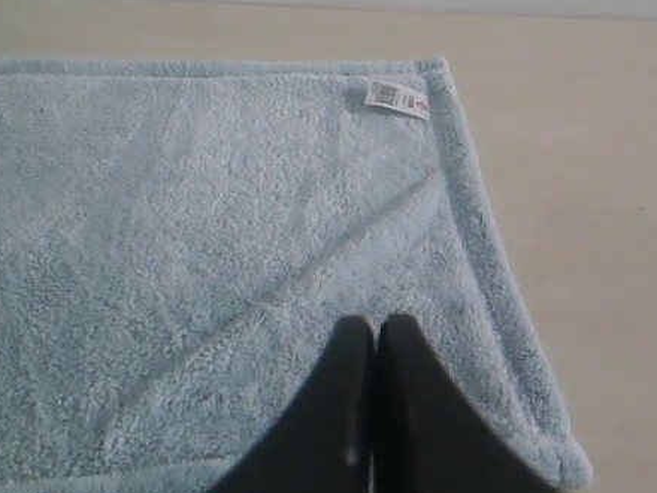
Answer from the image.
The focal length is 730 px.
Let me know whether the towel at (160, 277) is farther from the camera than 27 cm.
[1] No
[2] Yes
2
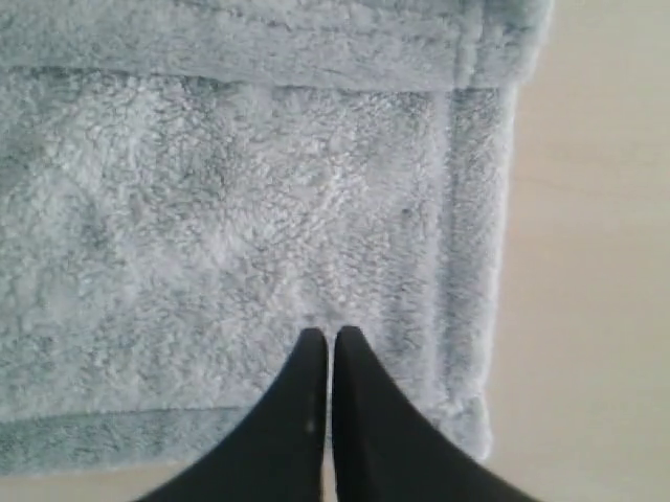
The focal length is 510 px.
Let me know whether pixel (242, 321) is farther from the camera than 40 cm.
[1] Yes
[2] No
2
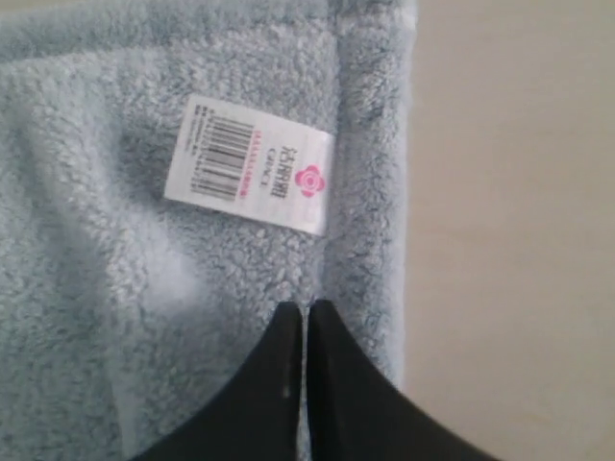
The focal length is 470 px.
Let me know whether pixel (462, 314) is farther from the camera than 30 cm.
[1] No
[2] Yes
1
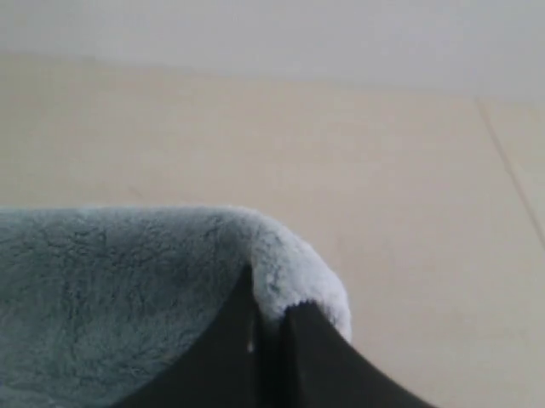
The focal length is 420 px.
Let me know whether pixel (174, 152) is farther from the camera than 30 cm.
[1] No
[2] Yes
2
